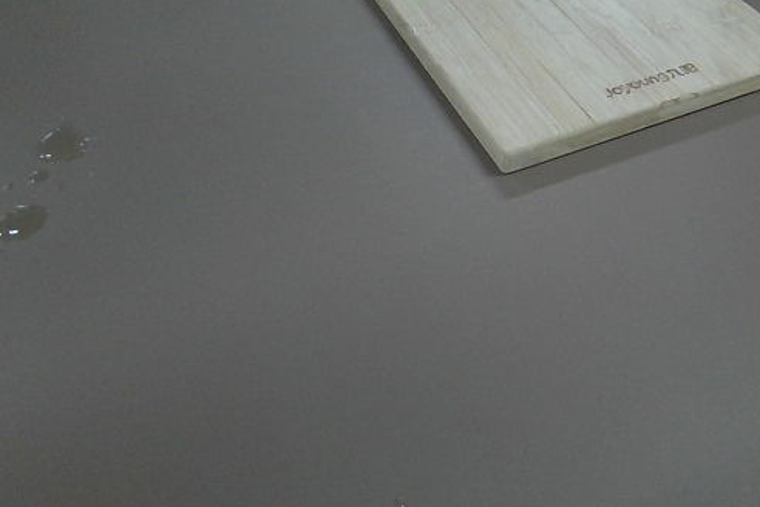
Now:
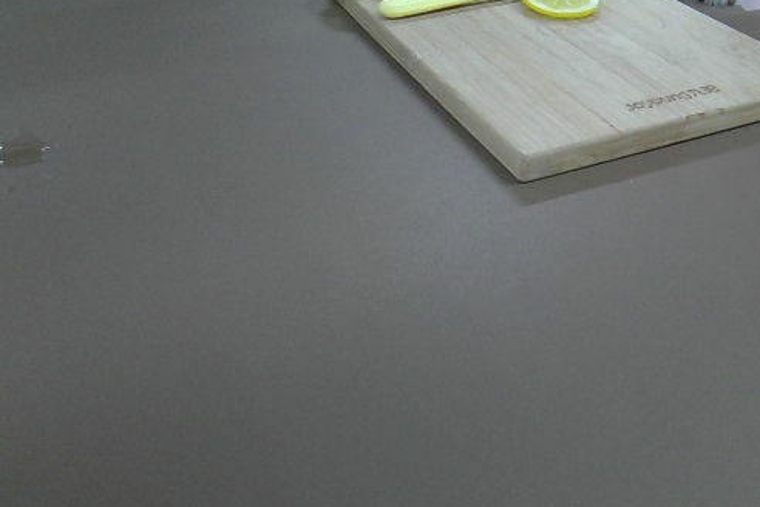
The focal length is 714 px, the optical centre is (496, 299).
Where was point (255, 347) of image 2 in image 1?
[276, 346]
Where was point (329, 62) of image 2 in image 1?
[333, 32]
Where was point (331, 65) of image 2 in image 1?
[335, 36]
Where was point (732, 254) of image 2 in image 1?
[685, 250]
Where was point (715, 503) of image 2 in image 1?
[633, 486]
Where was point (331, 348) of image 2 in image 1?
[337, 347]
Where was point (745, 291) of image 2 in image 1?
[689, 289]
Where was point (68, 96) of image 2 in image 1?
[98, 80]
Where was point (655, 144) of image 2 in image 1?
[631, 130]
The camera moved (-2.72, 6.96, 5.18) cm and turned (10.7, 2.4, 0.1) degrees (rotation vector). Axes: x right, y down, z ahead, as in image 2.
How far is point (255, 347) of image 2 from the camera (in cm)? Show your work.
Same point in image 1: (276, 346)
Lens distortion: small
Without the rotation = (276, 346) rotated by (-10.7, -2.4, -0.1) degrees = (236, 485)
Disparity in y = 485 - 347 = 138 px
Pixels from centre = 485 - 299 = 186 px
Depth = (focal length * move down - pixels from centre * move ahead) / disparity = (714 * 6.96 - 186 * 5.18) / 138 = (4969.44 - 963.48) / 138 = 4005.96 / 138 = 29.0 cm
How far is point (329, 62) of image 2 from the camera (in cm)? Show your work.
Same point in image 1: (333, 32)
Lens distortion: small
Without the rotation = (333, 32) rotated by (-10.7, -2.4, -0.1) degrees = (310, 174)
Disparity in y = 174 - 62 = 112 px
Pixels from centre = 174 - 299 = -125 px
Depth = (focal length * move down - pixels from centre * move ahead) / disparity = (714 * 6.96 - (-125) * 5.18) / 112 = (4969.44 - (-647.5)) / 112 = 5616.94 / 112 = 50.2 cm
